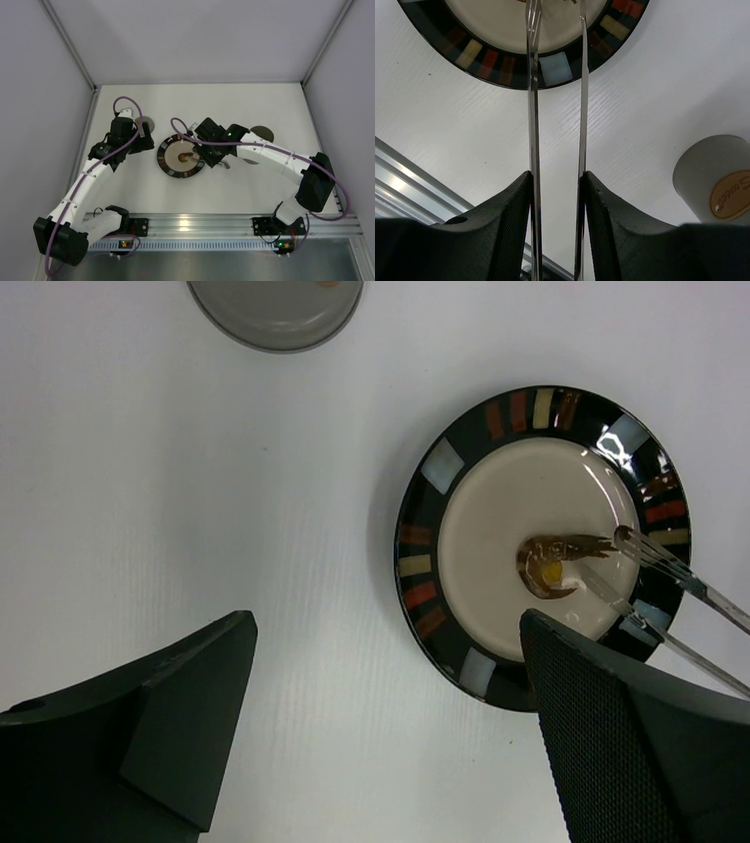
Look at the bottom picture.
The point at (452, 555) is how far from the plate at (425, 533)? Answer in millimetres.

Around 28 millimetres.

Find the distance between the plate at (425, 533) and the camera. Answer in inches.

Around 11.7 inches.

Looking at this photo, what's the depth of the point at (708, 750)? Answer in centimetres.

Around 6.1 centimetres.

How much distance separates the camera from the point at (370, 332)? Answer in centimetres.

Around 29.8 centimetres.

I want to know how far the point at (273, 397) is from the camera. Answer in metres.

Around 0.290 metres.

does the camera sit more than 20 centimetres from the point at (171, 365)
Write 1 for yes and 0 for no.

1

